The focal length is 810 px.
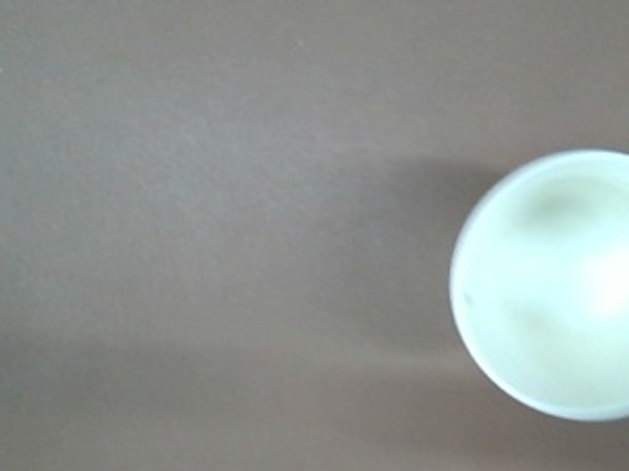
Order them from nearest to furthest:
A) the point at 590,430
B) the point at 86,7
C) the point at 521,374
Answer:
the point at 521,374 < the point at 590,430 < the point at 86,7

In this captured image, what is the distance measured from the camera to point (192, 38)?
12.95 inches

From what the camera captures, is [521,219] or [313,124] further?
[313,124]

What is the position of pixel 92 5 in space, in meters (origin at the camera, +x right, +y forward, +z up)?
(-0.086, 0.337, 0.090)

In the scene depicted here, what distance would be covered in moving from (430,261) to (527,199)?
6.6 centimetres

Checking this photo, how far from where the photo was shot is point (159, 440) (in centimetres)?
34.0

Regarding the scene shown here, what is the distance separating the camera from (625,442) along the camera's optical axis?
0.985 ft

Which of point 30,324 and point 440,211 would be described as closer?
point 440,211

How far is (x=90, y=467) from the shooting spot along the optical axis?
1.139 ft

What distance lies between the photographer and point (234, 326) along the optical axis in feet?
1.086

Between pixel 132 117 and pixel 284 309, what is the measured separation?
3.82 inches

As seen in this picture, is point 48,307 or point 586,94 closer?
point 586,94

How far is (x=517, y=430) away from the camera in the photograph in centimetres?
30.9

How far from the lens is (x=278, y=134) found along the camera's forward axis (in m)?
0.323

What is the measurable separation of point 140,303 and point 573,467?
18.7cm

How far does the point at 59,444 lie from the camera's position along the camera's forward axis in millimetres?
349

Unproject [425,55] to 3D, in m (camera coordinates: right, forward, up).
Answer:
(0.043, 0.310, 0.068)

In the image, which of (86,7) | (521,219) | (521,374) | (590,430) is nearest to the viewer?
(521,374)

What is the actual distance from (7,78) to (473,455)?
9.49 inches

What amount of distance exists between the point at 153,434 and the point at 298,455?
6.2 centimetres

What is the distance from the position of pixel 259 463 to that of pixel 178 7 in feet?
0.606

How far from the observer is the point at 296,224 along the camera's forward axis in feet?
1.062

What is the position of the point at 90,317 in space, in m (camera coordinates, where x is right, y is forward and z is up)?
(-0.091, 0.344, -0.035)
